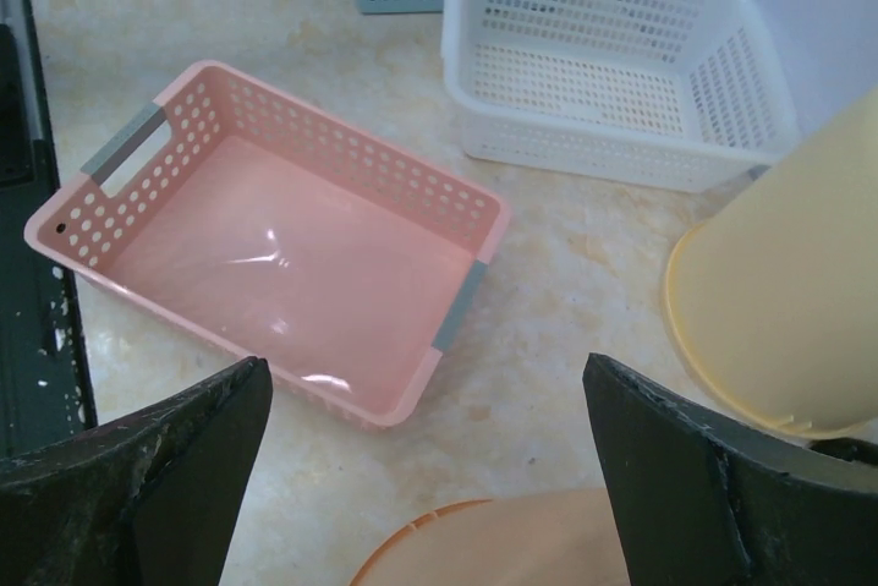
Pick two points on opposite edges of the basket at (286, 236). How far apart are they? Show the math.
Actual size ≈ 29.9 cm
Edge pixels: (110, 141), (458, 326)
Size in pixels = √((458 − 110)² + (326 − 141)²) = 394 px
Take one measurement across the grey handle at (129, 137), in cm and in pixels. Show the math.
Actual size ≈ 7.8 cm
Edge pixels: (90, 177), (160, 107)
Size in pixels = √((160 − 90)² + (177 − 107)²) = 99 px
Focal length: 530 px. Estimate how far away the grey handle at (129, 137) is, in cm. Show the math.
Distance = focal length × actual size / size in pixels = 530 × 7.8 / 99 = 41.8 cm
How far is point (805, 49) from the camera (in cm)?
55.4
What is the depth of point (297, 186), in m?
0.508
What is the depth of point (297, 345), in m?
0.440
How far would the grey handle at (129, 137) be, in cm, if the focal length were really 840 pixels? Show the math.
Distance = focal length × actual size / size in pixels = 840 × 7.8 / 99 = 66.2 cm
